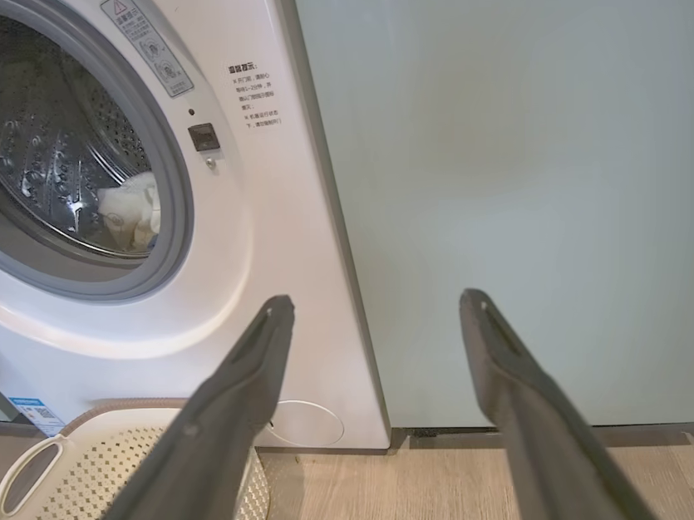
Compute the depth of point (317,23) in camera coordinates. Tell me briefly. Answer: Depth: 280 millimetres.
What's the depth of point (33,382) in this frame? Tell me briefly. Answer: Roughly 623 millimetres.
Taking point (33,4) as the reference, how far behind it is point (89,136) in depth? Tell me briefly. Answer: Something like 409 millimetres.
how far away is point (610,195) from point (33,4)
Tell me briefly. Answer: approx 483 millimetres
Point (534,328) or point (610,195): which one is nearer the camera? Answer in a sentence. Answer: That would be point (610,195).
